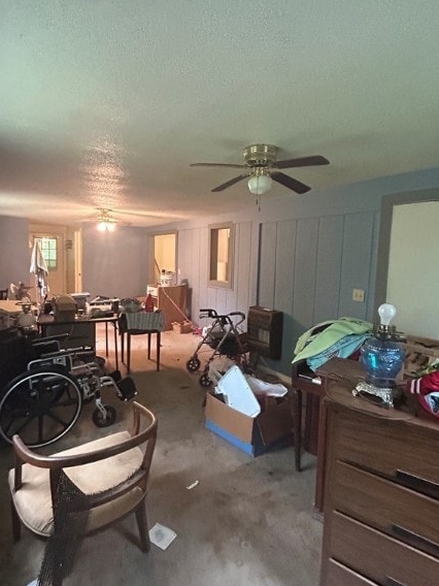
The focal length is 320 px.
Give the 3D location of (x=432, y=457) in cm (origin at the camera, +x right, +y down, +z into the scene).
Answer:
(68, 53, 105)

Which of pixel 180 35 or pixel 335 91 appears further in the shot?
pixel 335 91

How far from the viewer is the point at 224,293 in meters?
5.49

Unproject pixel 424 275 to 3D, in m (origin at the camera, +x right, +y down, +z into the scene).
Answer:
(1.79, -0.15, 2.82)

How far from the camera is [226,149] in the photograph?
2.22 meters

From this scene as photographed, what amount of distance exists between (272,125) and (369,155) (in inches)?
39.6

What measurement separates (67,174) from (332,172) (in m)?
2.49

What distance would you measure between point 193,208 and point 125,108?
11.1 ft

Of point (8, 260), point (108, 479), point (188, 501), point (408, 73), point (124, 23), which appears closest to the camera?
point (124, 23)

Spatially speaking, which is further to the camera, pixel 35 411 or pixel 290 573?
pixel 35 411

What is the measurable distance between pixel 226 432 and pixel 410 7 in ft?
9.04

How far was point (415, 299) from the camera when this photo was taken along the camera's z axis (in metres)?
2.90

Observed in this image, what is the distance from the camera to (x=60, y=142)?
213cm

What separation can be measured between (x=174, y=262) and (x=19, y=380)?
506cm

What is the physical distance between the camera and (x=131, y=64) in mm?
1223

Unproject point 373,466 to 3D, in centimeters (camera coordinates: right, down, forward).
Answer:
(55, 62, 116)

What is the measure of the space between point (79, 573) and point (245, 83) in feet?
7.89

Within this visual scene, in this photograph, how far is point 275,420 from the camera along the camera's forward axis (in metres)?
2.62

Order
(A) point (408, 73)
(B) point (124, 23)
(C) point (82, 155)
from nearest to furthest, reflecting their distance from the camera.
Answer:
(B) point (124, 23)
(A) point (408, 73)
(C) point (82, 155)

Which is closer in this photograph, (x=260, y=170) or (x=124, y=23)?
(x=124, y=23)

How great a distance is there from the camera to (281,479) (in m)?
2.29

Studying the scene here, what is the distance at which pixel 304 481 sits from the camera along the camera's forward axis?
2276mm

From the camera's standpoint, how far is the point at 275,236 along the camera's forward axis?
4.27 m
